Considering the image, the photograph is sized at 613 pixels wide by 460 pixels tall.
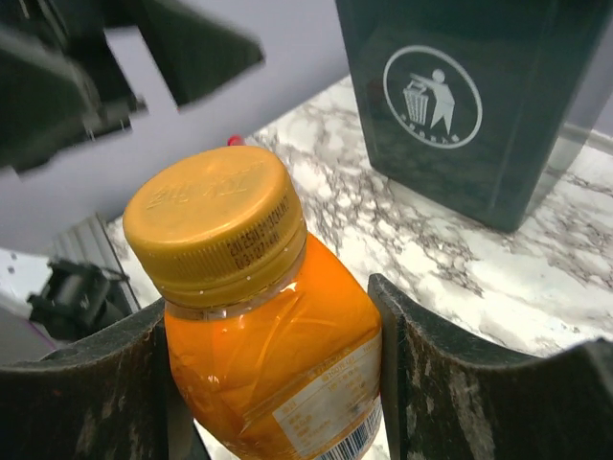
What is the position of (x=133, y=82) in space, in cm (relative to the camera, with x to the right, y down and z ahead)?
(-30.4, -25.9, 64.3)

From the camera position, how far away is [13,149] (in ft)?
0.45

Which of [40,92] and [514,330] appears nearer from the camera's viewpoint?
[40,92]

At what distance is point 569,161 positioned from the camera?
530 millimetres

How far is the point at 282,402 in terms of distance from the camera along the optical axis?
0.09 metres

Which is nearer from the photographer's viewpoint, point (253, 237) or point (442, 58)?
point (253, 237)

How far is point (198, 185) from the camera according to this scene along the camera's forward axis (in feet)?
0.28

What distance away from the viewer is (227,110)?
77.6 centimetres

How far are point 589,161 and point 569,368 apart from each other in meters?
0.68

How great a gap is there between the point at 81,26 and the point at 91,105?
0.11 m

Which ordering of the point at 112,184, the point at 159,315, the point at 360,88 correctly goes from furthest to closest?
the point at 112,184 → the point at 360,88 → the point at 159,315

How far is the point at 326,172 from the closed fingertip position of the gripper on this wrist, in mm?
544

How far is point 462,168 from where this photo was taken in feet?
1.56

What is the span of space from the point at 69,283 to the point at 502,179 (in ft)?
1.76

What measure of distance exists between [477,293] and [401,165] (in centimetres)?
21.6

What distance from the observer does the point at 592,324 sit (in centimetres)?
42.7

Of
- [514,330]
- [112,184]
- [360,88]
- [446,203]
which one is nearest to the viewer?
[514,330]

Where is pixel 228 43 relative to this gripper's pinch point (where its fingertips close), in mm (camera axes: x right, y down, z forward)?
(-35, -115, 38)

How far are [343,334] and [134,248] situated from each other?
0.176 ft

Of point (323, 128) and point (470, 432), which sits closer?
point (470, 432)

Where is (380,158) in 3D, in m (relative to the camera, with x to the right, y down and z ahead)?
(0.114, -0.119, 0.602)

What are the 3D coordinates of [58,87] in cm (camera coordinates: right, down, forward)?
(-7.9, -4.6, 11.7)

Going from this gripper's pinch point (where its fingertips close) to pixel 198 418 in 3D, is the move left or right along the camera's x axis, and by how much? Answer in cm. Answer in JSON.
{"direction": "left", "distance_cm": 2.2}

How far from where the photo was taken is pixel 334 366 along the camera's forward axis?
3.79 inches

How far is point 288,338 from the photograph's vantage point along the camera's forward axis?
8.7 centimetres

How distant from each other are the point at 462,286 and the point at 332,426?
1.419ft

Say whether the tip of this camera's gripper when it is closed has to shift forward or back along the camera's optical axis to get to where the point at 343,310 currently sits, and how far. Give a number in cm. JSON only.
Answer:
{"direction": "back", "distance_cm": 5.2}
